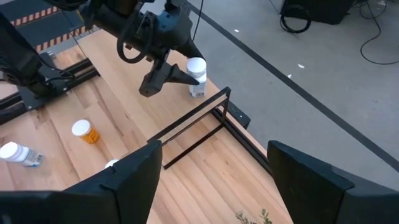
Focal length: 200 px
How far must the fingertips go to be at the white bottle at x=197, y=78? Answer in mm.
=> 312 millimetres
